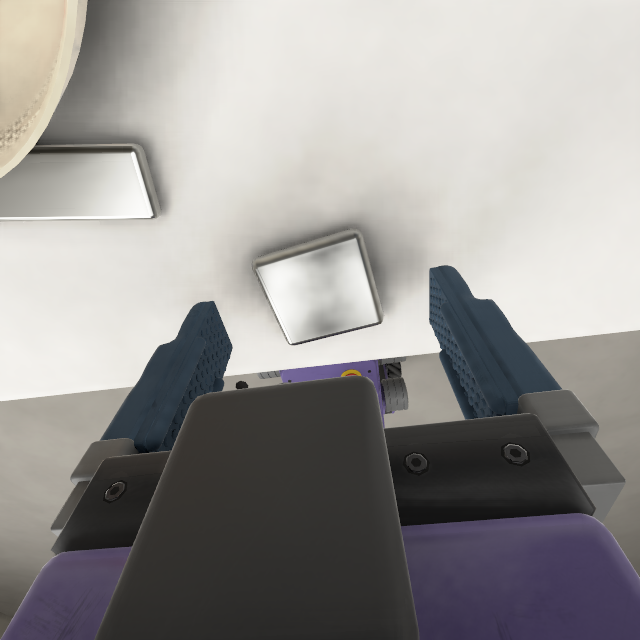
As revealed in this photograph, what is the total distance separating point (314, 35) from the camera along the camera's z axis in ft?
0.395

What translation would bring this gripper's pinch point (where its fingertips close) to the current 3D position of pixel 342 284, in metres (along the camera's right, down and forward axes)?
(0.009, -0.013, 0.009)

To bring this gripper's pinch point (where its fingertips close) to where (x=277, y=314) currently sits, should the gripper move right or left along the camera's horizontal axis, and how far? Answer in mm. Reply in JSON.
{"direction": "left", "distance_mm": 23}

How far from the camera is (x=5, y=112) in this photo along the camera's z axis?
0.120 m

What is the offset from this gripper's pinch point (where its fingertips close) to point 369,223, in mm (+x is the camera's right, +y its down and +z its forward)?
(21, -40, 1)

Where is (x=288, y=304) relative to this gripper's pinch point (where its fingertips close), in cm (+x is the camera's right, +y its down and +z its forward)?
(-1.7, -0.3, 1.6)

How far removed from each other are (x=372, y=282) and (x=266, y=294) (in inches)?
2.06

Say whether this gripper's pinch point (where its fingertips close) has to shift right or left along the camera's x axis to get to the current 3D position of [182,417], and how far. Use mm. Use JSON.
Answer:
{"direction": "left", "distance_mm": 47}

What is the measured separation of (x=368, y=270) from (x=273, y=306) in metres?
0.051

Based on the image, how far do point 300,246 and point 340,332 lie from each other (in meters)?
0.052

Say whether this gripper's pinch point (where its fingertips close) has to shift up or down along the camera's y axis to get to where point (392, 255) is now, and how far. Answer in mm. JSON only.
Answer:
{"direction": "up", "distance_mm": 27}

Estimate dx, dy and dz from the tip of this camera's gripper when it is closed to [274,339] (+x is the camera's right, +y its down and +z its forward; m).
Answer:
(-0.028, 0.016, 0.040)

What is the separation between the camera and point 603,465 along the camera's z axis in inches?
2.69

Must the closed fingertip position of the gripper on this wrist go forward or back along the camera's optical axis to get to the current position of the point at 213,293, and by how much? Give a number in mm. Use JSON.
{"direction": "forward", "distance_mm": 23}

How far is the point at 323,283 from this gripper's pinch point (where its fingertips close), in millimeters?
16

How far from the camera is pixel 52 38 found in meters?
0.110

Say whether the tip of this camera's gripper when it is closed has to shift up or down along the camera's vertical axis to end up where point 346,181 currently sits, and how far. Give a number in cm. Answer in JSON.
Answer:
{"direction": "up", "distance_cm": 5.5}

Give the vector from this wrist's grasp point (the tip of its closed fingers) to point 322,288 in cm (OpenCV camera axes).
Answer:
(0.0, -1.1, 1.0)

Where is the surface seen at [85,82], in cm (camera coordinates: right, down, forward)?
(-8.7, -8.8, 12.9)

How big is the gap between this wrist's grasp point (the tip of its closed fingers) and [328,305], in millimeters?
16
